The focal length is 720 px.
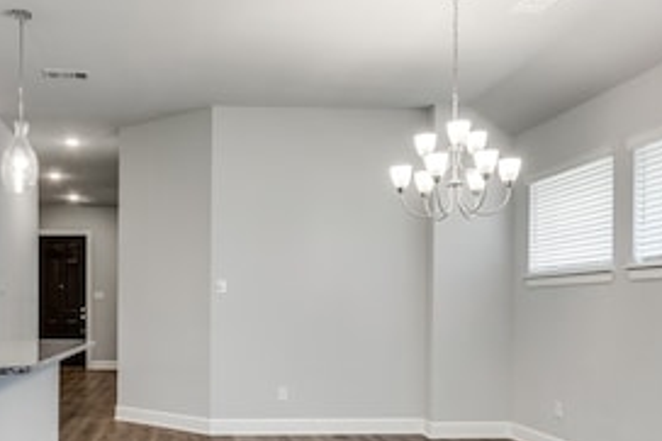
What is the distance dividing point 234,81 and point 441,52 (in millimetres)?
1524

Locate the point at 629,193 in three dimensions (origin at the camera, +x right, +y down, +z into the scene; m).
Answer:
(1.89, -0.13, 5.06)

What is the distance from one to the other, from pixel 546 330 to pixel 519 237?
0.86 m

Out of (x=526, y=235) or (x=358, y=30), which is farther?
(x=526, y=235)

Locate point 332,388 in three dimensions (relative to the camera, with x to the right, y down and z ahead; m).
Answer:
(-0.01, 1.47, 6.16)

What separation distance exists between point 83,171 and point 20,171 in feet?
18.1

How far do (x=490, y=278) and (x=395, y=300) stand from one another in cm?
80

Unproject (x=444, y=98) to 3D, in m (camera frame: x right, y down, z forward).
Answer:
(0.87, -0.95, 6.22)

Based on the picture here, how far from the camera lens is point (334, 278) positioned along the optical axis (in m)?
6.29

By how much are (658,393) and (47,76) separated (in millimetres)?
4622

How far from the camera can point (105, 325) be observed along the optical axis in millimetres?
11679

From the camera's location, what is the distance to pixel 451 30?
4.71 m

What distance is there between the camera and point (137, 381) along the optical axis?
6.43 m

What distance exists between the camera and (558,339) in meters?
5.67

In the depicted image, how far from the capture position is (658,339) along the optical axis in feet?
15.2

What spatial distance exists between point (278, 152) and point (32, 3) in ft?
8.94

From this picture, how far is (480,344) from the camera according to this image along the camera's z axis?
625 centimetres

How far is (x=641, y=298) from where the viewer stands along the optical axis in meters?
4.84

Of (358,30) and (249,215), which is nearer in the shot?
(358,30)

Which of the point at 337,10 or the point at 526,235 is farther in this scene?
the point at 526,235

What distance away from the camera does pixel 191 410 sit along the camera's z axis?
606cm
